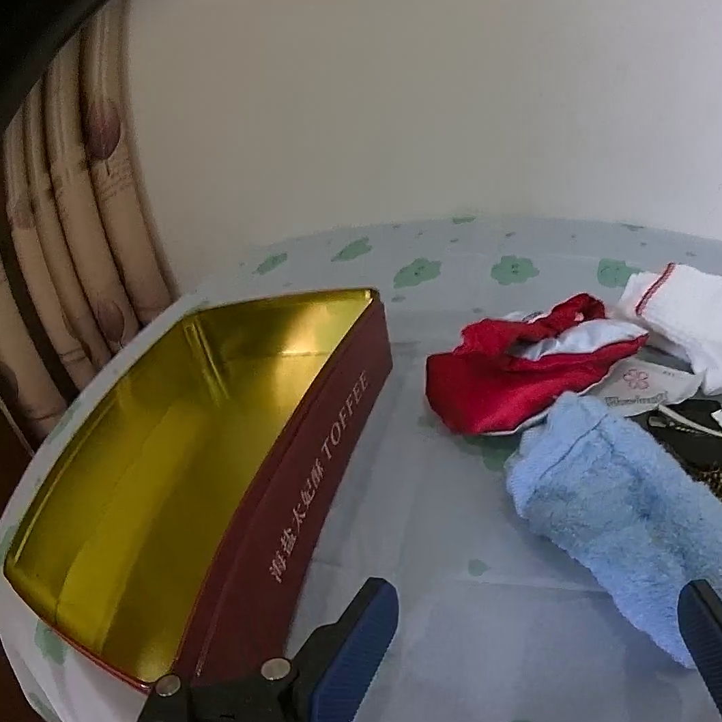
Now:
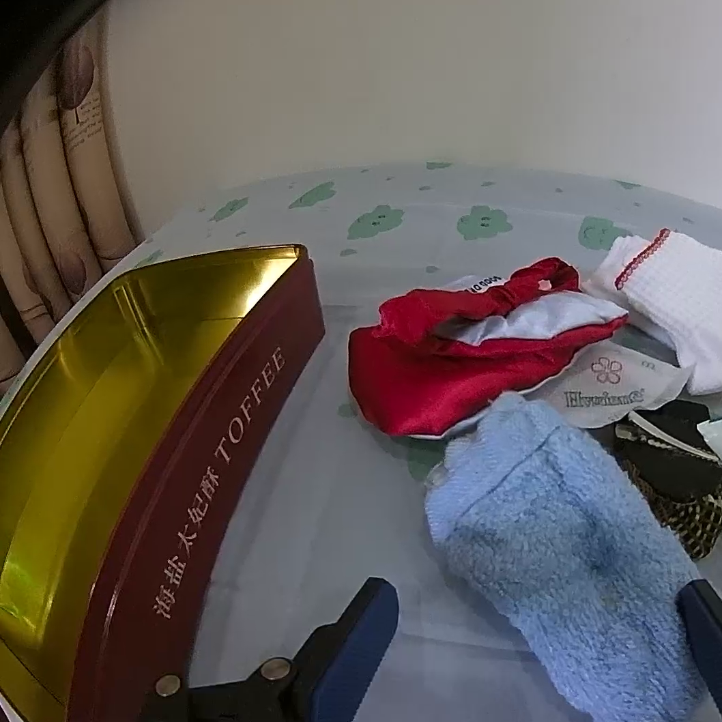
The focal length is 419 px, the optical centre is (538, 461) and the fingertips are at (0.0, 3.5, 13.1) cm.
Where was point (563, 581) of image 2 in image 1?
[621, 523]
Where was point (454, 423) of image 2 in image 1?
[524, 420]
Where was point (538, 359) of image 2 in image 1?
[583, 370]
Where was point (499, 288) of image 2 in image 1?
[545, 319]
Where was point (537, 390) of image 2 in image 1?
[586, 392]
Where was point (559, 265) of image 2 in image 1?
[589, 299]
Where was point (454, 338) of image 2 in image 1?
[519, 356]
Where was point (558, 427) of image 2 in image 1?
[607, 414]
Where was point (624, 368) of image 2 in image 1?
[649, 376]
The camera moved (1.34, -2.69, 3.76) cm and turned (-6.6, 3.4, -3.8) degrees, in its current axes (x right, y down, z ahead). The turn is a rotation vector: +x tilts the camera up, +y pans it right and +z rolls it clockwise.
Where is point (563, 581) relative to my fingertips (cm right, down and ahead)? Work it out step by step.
Same point in image 1: (621, 523)
Lens distortion: small
With the camera's turn undone = (621, 523) rotated by (6.6, -3.4, 3.8) degrees = (592, 478)
Shift in y = 478 − 581 = -103 px
Pixels from centre = 478 − 461 = 17 px
Depth = (focal length × move down − pixels from centre × move ahead) ÷ shift = (419 × (-2.69) − 17 × 3.76) ÷ (-103) = (-1127.11 − 63.92) ÷ (-103) = -1191.03 ÷ (-103) = 11.6 cm
Right of the camera = (x − centre x) × depth ÷ focal length = (563 − 538) × 11.6 ÷ 419 = 0.7 cm
Down from the camera = (y − centre y) × depth ÷ focal length = (581 − 461) × 11.6 ÷ 419 = 3.3 cm
Offset = (right, down, depth) − fingertips = (0.7, 3.3, 11.6) − (0.0, 3.5, 13.1) = (0.7, -0.2, -1.5) cm
Between the fingers? yes
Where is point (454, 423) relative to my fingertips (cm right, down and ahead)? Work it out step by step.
Same point in image 1: (524, 420)
Lens distortion: small
With the camera's turn undone = (524, 420) rotated by (6.6, -3.4, 3.8) degrees = (503, 369)
Shift in y = 369 − 423 = -54 px
Pixels from centre = 369 − 461 = -92 px
Depth = (focal length × move down − pixels from centre × move ahead) ÷ shift = (419 × (-2.69) − (-92) × 3.76) ÷ (-54) = (-1127.11 − (-345.92)) ÷ (-54) = -781.19 ÷ (-54) = 14.5 cm
Right of the camera = (x − centre x) × depth ÷ focal length = (454 − 538) × 14.5 ÷ 419 = -2.9 cm
Down from the camera = (y − centre y) × depth ÷ focal length = (423 − 461) × 14.5 ÷ 419 = -1.3 cm
Offset = (right, down, depth) − fingertips = (-2.9, -1.3, 14.5) − (0.0, 3.5, 13.1) = (-2.9, -4.8, 1.4) cm
Between the fingers? no
